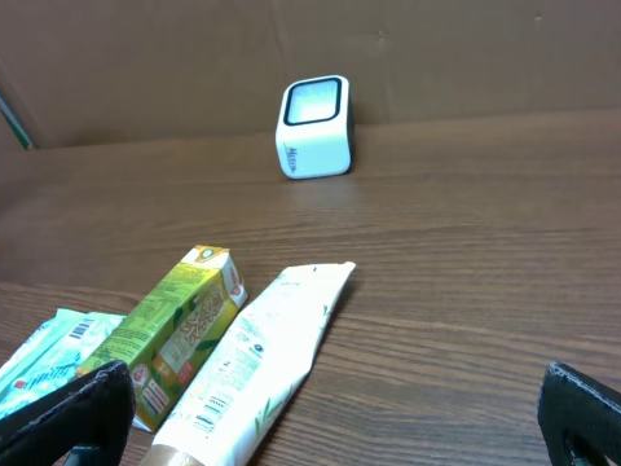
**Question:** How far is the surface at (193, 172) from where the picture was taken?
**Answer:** 64.0 cm

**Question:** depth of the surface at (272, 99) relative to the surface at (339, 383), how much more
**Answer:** 39.4 cm

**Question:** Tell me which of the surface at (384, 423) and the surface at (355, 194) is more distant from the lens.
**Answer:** the surface at (355, 194)

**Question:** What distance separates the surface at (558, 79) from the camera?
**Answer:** 51.5 cm

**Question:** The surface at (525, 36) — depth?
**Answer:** 50.1 cm

